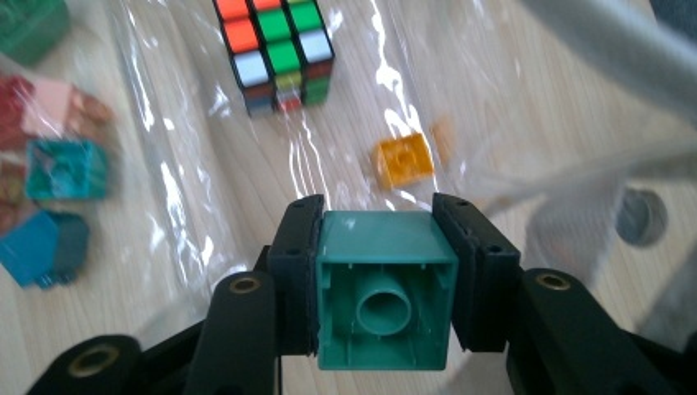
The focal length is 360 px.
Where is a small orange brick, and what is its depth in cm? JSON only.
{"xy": [403, 158], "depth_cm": 24.1}
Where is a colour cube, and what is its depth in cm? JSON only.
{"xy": [275, 50], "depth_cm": 19.2}
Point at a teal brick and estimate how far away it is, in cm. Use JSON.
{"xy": [383, 288], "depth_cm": 8.5}
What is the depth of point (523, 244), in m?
0.27
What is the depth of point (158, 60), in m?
0.24
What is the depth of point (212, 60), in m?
0.24
